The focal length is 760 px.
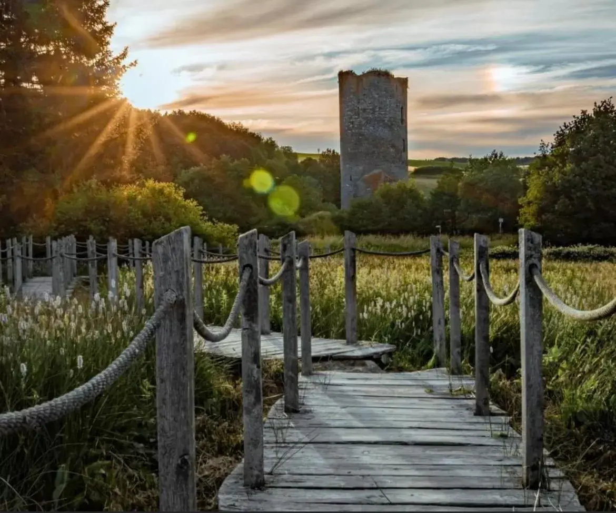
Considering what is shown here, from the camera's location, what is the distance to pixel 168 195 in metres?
27.0

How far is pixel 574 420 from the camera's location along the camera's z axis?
541cm

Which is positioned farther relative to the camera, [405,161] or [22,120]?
[405,161]

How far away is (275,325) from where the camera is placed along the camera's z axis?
9.90m

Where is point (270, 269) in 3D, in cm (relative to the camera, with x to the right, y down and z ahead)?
(-85, 29, 1722)

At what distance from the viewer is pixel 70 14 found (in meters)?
30.9

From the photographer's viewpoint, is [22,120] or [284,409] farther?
[22,120]

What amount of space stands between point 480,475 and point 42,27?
28069 millimetres

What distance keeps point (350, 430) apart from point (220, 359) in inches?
100

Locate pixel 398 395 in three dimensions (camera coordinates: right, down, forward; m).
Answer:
(0.75, 1.15, 6.28)

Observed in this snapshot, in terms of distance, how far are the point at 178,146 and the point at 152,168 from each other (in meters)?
9.72

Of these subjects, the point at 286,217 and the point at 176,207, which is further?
the point at 286,217

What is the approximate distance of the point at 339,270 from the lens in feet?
44.5

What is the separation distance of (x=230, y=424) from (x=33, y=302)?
3.79 metres

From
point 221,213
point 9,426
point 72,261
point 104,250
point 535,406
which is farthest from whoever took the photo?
point 221,213

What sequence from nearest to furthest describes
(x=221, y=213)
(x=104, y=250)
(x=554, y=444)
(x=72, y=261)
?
(x=554, y=444)
(x=72, y=261)
(x=104, y=250)
(x=221, y=213)

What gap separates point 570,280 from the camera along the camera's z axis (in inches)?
492

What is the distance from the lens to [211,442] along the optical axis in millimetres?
5199

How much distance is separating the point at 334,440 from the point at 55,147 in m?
26.0

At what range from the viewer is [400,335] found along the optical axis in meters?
8.66

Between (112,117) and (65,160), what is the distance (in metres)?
2.73

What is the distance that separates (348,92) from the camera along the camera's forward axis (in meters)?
48.3

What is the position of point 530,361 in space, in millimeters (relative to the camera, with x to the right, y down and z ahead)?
(1230, 582, 4199)
